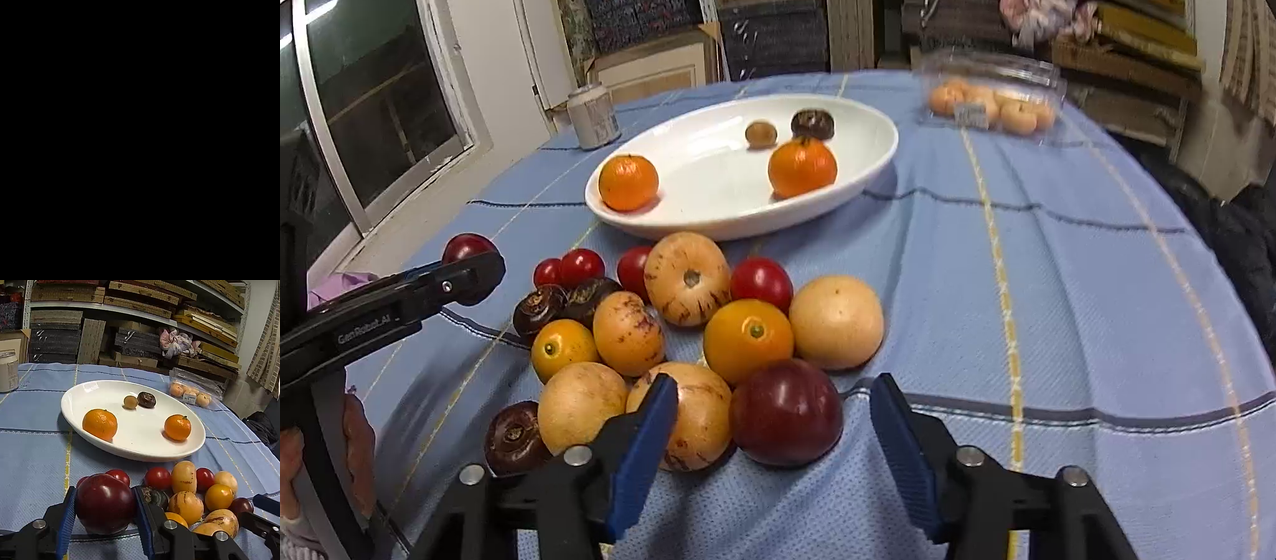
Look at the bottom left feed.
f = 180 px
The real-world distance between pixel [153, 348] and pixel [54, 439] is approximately 131.0 centimeters.
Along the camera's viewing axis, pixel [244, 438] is 43.3 centimeters out.
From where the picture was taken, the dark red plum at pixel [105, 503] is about 9.2 centimeters away.
